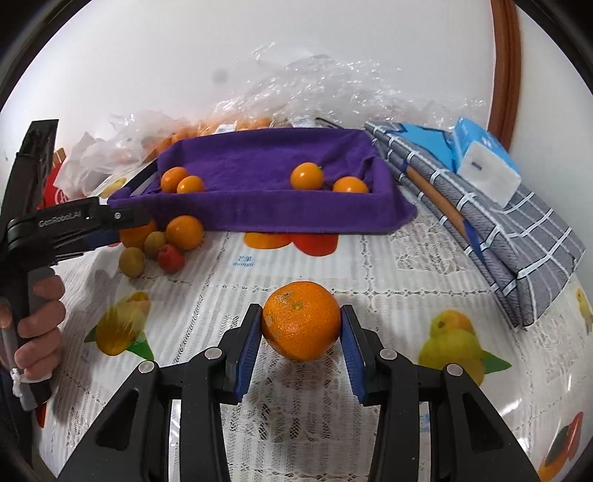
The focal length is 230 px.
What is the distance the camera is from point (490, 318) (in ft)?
0.411

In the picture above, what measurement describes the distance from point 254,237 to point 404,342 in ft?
0.484

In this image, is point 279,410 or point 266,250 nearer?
point 279,410

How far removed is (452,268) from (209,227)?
221 millimetres

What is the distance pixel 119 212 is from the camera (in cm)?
13.6

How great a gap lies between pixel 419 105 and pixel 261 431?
0.569 m

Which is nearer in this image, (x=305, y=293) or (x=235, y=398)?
(x=235, y=398)

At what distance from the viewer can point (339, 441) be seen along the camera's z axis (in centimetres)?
8.5

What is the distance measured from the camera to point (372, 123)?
0.932 feet

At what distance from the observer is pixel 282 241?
0.637ft

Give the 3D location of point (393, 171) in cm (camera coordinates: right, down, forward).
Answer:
(11.8, -10.4, 26.1)

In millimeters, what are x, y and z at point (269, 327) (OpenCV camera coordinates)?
(-14, 34, 99)

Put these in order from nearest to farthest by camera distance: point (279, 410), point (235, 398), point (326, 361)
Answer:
point (235, 398), point (279, 410), point (326, 361)

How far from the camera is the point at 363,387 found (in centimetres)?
6.2

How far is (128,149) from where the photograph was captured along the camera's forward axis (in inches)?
13.12

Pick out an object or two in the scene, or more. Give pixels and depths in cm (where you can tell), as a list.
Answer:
- purple towel-lined tray (259, 207): 18.9 cm
- table (407, 267): 16.6 cm
- folded checked cloth (500, 237)
- large orange (301, 320): 9.6 cm
- tissue pack (486, 163): 19.0 cm
- small red fruit (171, 257): 16.6 cm

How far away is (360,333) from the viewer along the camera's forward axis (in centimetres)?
8.5

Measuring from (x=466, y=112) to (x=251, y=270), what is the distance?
0.585 m
